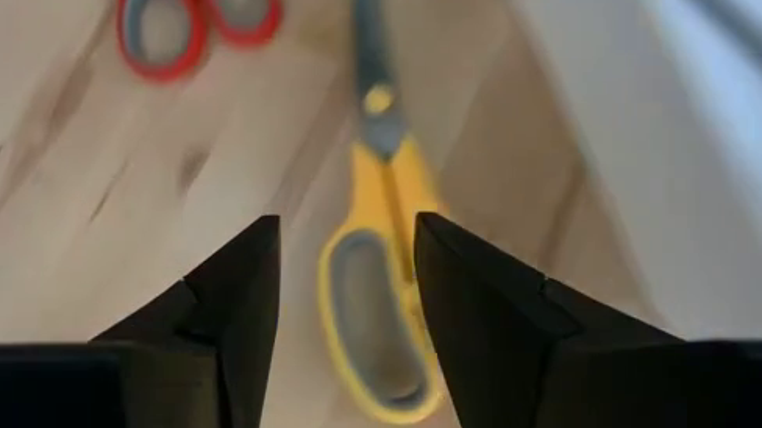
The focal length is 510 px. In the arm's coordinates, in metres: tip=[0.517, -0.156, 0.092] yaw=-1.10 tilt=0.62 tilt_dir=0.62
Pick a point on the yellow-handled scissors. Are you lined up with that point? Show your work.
Yellow-handled scissors: at (372, 288)
Where the gripper would land if lowered vertically: (363, 265)
Error right in the picture ≈ 0.003 m
Error up in the picture ≈ -0.008 m
Picture right, in the arm's axes = (cos(yaw), sin(yaw)) = (cos(-1.10), sin(-1.10)) = (0.454, -0.891)
Picture up, in the arm's axes = (-sin(yaw), cos(yaw)) = (0.891, 0.454)
Move = error right · picture right + error up · picture up = 0.003 · (0.454, -0.891) + (-0.008) · (0.891, 0.454) = (-0.006, -0.006) m
New position = tip + move = (0.517, -0.156) + (-0.006, -0.006) = (0.511, -0.162) m
Length of the move = √((-0.006)² + (-0.006)²) = 0.008 m
Lined up (within 0.02 m)? 0.008 < 0.02, so yes
